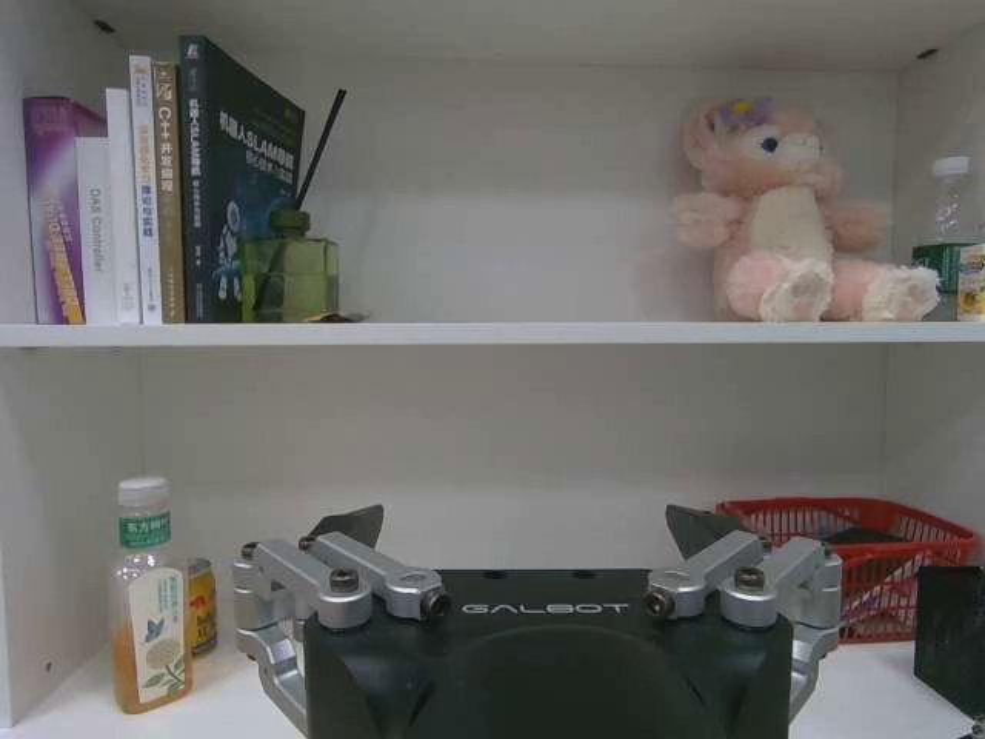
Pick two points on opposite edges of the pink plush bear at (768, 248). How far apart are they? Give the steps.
True size ≈ 18.7 cm
Edges: (716, 291), (838, 192)
Apparent size = √((838 - 716)² + (291 - 192)²) = 157 px
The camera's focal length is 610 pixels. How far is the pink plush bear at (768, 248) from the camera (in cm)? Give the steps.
Distance from the camera = focal length × true size / apparent size = 610 × 18.7 / 157 = 72.7 cm
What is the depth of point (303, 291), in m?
0.619
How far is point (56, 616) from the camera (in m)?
0.582
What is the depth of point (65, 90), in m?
0.600
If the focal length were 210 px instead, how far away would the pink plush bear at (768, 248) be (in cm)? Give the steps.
Distance from the camera = focal length × true size / apparent size = 210 × 18.7 / 157 = 25.0 cm
